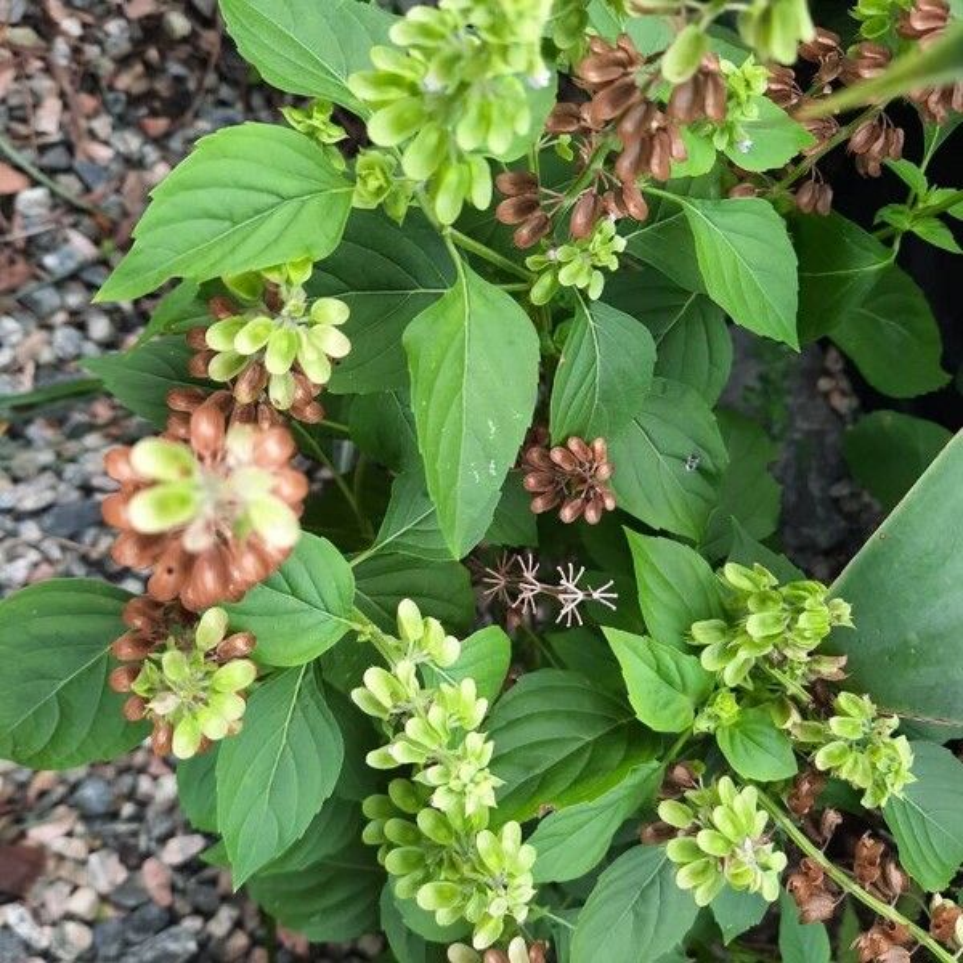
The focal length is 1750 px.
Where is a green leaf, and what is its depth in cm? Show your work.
Pixel: (469, 398)
Endpoints: (459, 556), (475, 276)
Span in pixels = √((475 − 459)² + (556 − 276)²) = 280 px
True span ≈ 5.8 cm
Distance = focal length × true span / span in pixels = 1750 × 5.8 / 280 = 36.2 cm
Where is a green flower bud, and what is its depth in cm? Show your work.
Pixel: (162, 459)
Endpoints: (130, 453), (196, 466)
Span in pixels = √((196 − 130)² + (466 − 453)²) = 67 px
True span ≈ 1.0 cm
Distance = focal length × true span / span in pixels = 1750 × 1.0 / 67 = 26.1 cm
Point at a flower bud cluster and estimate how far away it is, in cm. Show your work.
Pixel: (442, 790)
Endpoints: (400, 607), (483, 947)
Span in pixels = √((483 − 400)² + (947 − 607)²) = 350 px
True span ≈ 7.6 cm
Distance = focal length × true span / span in pixels = 1750 × 7.6 / 350 = 38.0 cm
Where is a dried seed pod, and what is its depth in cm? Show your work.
Pixel: (570, 480)
Endpoints: (524, 461), (613, 498)
Span in pixels = √((613 − 524)² + (498 − 461)²) = 96 px
True span ≈ 2.3 cm
Distance = focal length × true span / span in pixels = 1750 × 2.3 / 96 = 41.9 cm
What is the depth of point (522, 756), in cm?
42.7
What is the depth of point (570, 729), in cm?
43.4
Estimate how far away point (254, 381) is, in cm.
36.2
